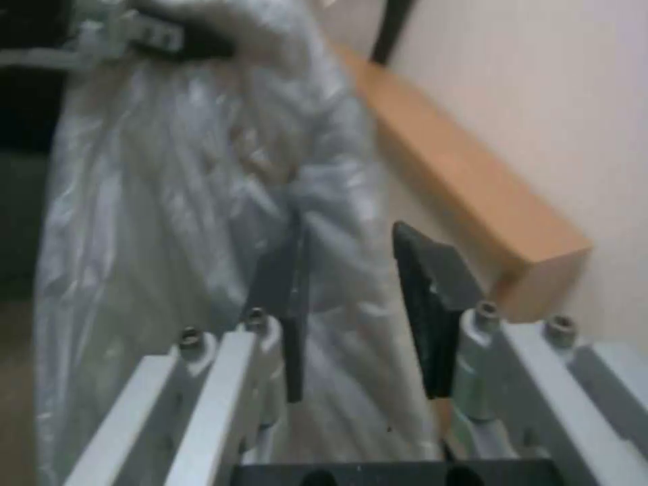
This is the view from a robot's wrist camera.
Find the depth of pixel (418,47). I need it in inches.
26.8 in
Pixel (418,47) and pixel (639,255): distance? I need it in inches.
18.2 in
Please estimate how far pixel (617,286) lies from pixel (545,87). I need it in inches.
9.7 in
